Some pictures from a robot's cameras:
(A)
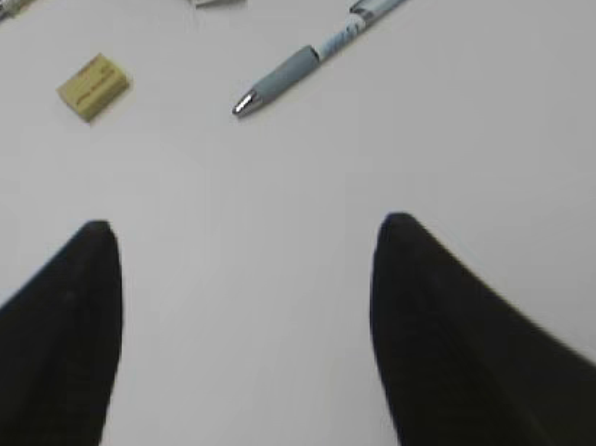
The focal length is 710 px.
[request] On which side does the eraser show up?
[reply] left
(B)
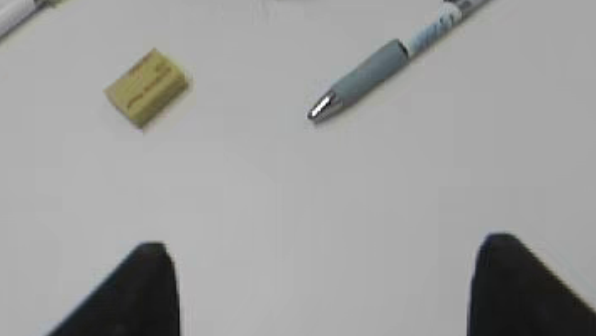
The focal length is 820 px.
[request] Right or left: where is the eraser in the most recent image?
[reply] left
